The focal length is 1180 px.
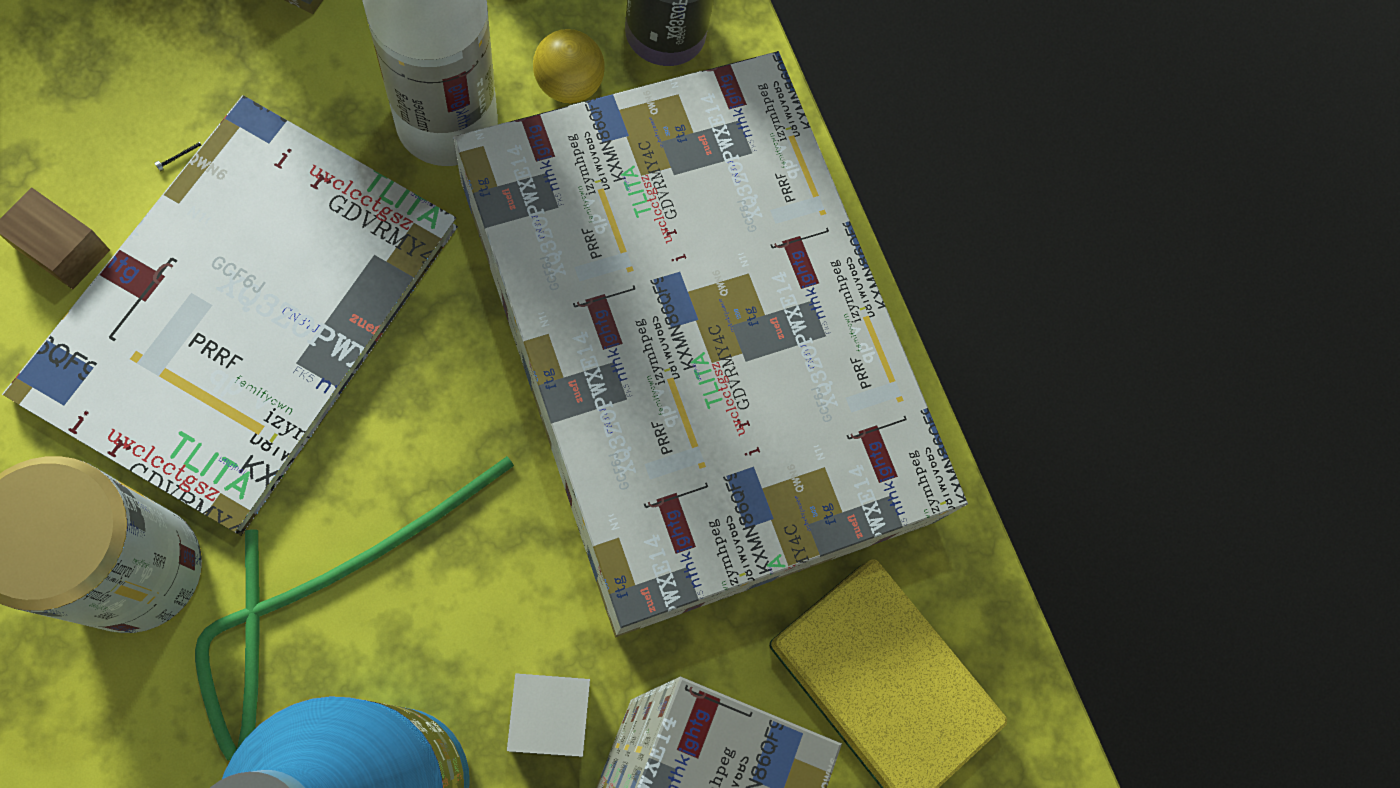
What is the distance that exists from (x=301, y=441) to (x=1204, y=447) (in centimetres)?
119.9

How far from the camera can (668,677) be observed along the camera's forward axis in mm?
631

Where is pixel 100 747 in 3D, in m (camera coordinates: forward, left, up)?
(0.590, 0.299, -0.176)

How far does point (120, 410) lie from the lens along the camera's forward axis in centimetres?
62.3

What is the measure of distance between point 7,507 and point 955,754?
1.512 ft

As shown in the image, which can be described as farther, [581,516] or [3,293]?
[3,293]

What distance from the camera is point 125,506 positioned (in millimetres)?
511

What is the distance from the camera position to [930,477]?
0.619 metres

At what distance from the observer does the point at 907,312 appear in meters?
0.707

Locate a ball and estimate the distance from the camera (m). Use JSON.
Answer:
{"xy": [568, 66], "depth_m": 0.681}

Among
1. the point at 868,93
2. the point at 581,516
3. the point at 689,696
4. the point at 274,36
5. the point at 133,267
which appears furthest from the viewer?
the point at 868,93

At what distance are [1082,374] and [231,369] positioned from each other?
1.129 meters

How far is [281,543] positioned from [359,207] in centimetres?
19.2

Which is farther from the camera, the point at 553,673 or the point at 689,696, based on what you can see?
the point at 553,673

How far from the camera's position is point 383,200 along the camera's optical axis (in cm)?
67.3

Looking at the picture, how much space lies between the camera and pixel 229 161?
2.193ft

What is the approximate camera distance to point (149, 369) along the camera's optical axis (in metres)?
0.631

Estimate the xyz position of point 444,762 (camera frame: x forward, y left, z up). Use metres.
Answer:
(0.489, 0.106, -0.152)
